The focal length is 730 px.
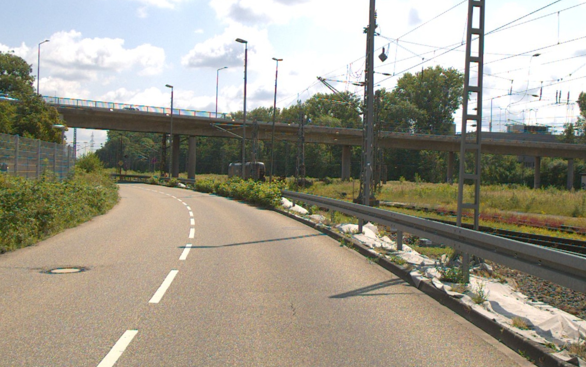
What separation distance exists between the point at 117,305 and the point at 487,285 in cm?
507

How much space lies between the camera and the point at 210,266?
1205 centimetres

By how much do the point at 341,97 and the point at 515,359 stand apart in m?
39.7

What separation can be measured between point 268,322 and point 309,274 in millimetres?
3666

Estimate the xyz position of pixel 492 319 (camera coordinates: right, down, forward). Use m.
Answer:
(2.03, 1.32, 7.43)

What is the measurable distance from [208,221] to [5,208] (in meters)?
8.52

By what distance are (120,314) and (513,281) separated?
7000mm

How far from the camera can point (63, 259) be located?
509 inches

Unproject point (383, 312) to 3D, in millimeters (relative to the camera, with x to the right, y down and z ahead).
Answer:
(1020, 1377, 8213)

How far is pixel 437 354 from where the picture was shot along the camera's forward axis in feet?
20.8

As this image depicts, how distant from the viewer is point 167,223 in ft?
71.6

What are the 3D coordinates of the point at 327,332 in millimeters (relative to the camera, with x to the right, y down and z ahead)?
(338, 1382, 7110)

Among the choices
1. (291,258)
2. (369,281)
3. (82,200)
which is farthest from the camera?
(82,200)

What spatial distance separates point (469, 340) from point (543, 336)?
2.20ft

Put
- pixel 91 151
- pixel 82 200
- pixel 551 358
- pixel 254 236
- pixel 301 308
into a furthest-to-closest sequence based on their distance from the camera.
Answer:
1. pixel 91 151
2. pixel 82 200
3. pixel 254 236
4. pixel 301 308
5. pixel 551 358

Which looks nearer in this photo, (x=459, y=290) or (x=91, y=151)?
(x=459, y=290)

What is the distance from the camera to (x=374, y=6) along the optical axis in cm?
2096

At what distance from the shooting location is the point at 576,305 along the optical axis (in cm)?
985

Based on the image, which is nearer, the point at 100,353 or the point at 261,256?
the point at 100,353

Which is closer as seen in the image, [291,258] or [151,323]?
[151,323]

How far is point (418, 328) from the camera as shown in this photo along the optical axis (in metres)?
7.36

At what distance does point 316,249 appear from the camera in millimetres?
14820

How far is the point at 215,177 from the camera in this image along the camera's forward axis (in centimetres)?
5721
